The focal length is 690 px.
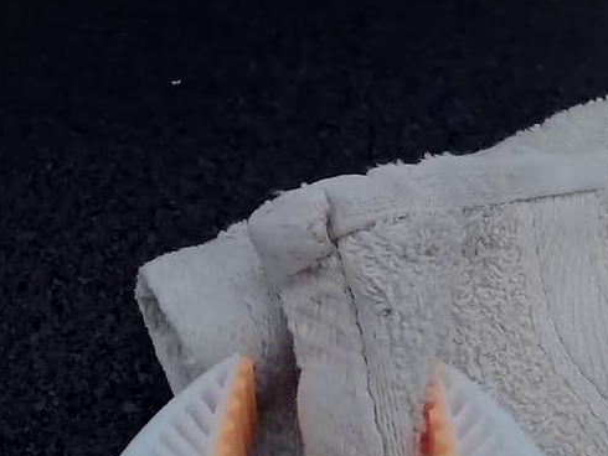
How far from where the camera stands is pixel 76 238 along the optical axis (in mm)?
145

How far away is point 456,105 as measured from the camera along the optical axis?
18.2 centimetres

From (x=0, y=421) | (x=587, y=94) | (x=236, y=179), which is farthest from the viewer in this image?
(x=587, y=94)

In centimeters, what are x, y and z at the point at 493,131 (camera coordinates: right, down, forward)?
(5.1, -2.6, 17.9)

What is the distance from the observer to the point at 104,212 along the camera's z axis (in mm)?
149

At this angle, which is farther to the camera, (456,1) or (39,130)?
(456,1)

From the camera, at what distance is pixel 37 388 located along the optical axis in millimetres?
125

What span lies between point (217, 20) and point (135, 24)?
0.95 inches

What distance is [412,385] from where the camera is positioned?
119 millimetres

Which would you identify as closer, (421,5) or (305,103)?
(305,103)

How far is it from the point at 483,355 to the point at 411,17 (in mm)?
116

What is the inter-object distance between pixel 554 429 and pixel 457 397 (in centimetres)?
2.4

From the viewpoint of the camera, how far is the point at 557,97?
0.192 meters

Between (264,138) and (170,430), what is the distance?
3.24 inches

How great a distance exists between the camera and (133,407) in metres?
0.126

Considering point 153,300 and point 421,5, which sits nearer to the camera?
point 153,300

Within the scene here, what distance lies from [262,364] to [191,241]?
0.035 metres

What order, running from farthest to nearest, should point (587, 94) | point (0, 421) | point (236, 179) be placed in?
point (587, 94), point (236, 179), point (0, 421)

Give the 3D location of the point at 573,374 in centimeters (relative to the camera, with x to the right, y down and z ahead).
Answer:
(5.5, 3.0, 12.8)

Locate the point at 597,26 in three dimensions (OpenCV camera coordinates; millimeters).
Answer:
(105, -75, 219)

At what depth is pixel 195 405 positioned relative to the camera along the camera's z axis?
0.371 ft

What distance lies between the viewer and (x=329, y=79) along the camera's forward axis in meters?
0.181
